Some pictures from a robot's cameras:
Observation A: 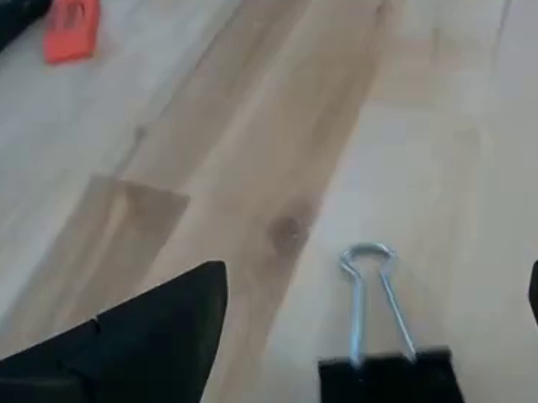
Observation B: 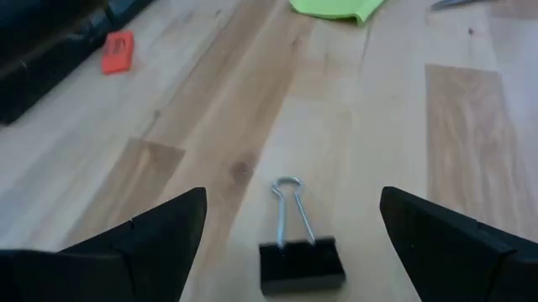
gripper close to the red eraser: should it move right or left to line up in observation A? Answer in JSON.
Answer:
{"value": "left"}
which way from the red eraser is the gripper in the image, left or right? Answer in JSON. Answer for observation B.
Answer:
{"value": "right"}
